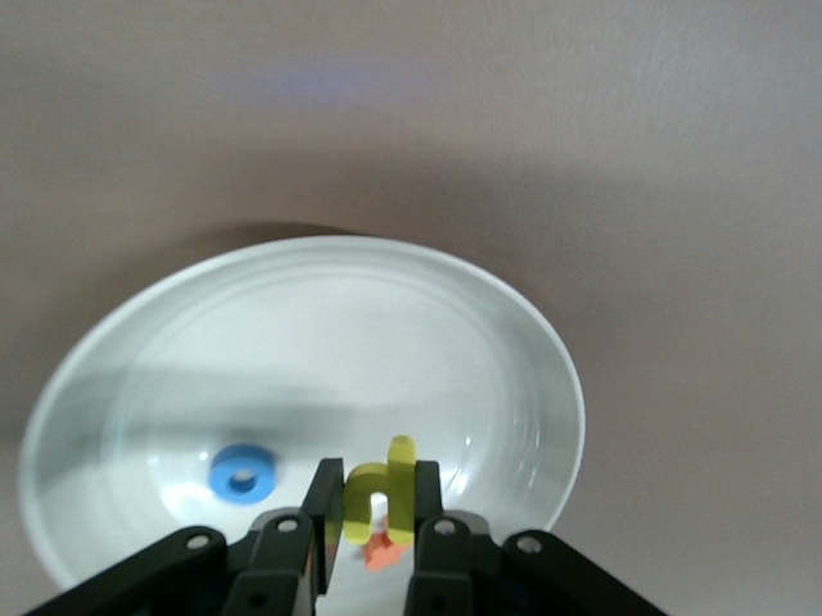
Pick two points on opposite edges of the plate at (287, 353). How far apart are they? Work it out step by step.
Physical size ≈ 17.7 cm
Edge pixels: (27, 429), (575, 369)
Apparent size = √((575 - 27)² + (429 - 369)²) = 551 px
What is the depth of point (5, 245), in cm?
14.7
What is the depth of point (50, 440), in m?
0.152
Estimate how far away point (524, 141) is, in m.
0.169
